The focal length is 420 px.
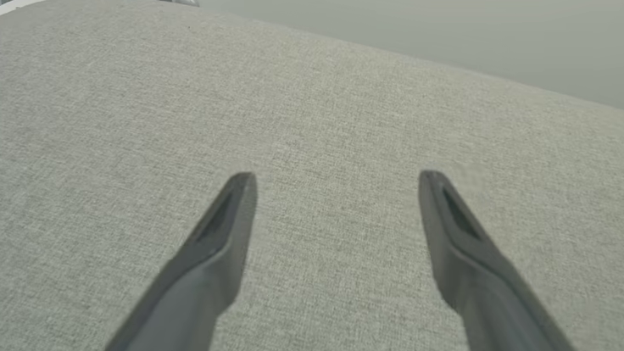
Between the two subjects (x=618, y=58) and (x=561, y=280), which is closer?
(x=561, y=280)

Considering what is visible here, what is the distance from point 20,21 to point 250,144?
26.4 centimetres

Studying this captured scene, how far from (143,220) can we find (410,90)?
0.220 metres

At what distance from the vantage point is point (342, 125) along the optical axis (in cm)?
27.4

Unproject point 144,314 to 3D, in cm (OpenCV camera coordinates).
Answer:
(-2.7, 2.3, 6.8)

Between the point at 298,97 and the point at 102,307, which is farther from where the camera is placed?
the point at 298,97

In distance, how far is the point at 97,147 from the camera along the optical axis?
0.771 feet

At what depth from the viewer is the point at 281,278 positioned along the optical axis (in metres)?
0.191

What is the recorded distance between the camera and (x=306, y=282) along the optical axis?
191mm

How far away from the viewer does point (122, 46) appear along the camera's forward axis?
323 mm

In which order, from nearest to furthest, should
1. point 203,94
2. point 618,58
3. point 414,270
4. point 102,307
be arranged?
point 102,307, point 414,270, point 203,94, point 618,58

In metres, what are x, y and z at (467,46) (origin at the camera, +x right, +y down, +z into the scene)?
(0.228, -0.191, 0.593)

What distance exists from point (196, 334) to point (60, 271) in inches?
5.63

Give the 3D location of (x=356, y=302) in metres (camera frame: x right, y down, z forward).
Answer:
(0.020, 0.056, 0.187)

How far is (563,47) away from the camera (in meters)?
0.552

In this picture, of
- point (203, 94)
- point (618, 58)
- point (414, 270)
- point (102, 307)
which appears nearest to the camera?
point (102, 307)

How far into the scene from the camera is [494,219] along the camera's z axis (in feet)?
0.754

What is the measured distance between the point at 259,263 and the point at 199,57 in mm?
194

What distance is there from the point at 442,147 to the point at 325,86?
0.100 m

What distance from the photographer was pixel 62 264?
18.4cm

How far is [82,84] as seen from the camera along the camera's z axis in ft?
0.915

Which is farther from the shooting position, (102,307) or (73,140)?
(73,140)

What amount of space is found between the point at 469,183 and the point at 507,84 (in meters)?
0.177
